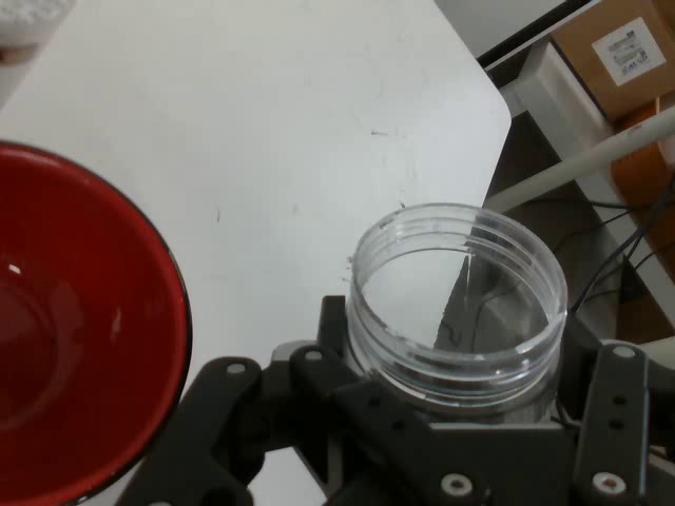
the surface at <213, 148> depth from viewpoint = 43.8 centimeters
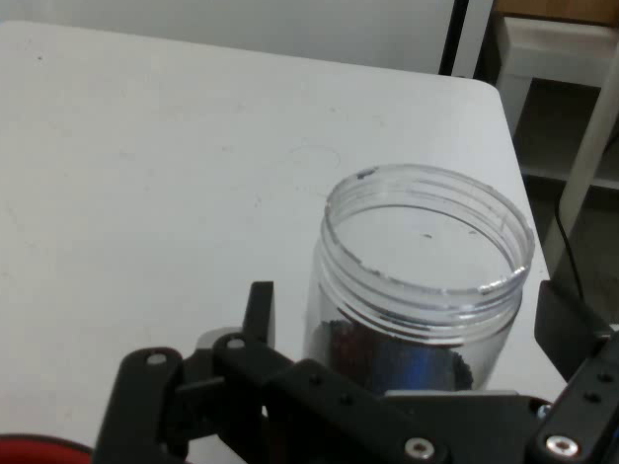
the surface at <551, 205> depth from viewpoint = 143.5 centimeters
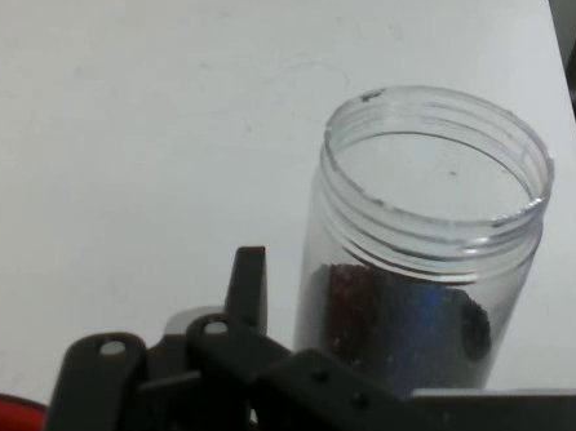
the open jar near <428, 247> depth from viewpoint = 18.5 centimeters
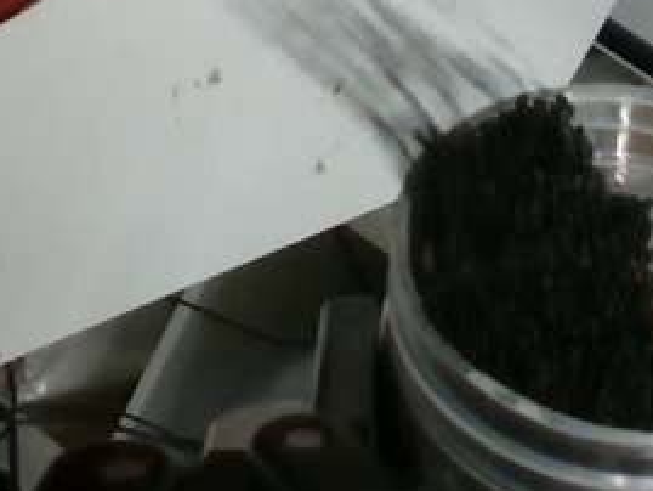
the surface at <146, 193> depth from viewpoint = 50.0 centimeters
